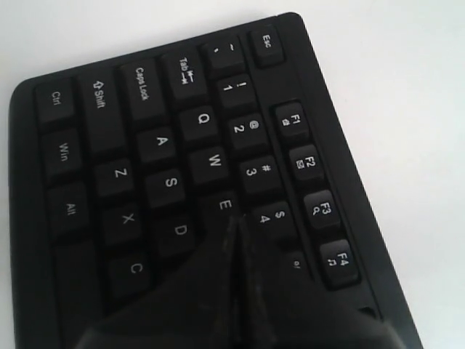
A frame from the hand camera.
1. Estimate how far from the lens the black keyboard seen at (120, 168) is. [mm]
Roughly 146 mm.
